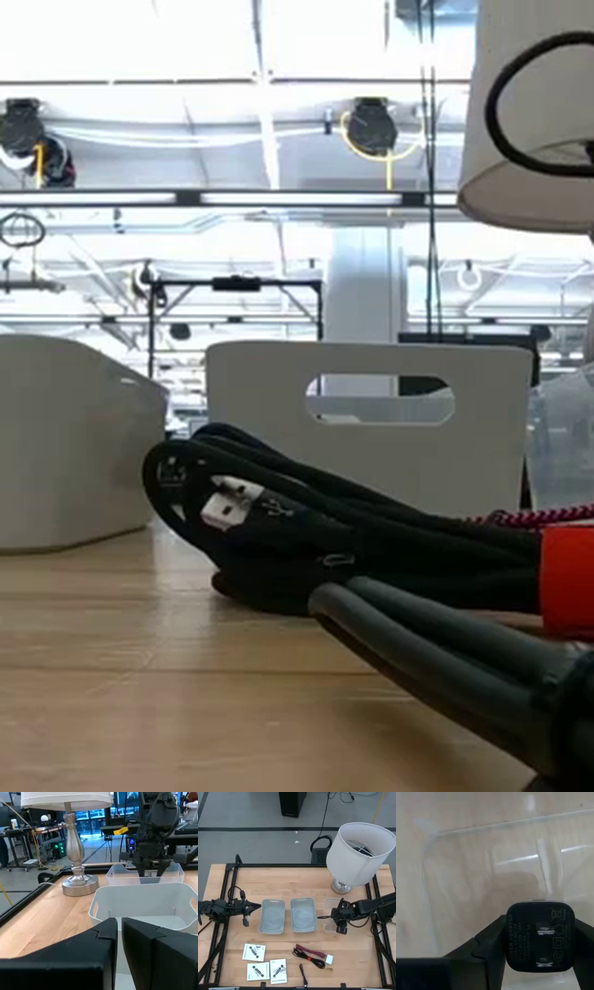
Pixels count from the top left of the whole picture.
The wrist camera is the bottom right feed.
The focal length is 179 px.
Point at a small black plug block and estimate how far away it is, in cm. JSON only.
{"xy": [540, 936], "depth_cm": 7.9}
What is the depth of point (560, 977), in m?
0.135
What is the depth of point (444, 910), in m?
0.132
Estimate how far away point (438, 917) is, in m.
0.132
